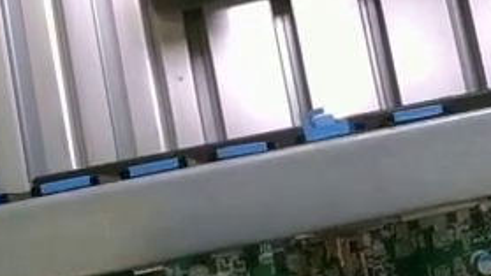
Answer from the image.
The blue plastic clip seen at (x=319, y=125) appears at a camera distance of 0.166 m.
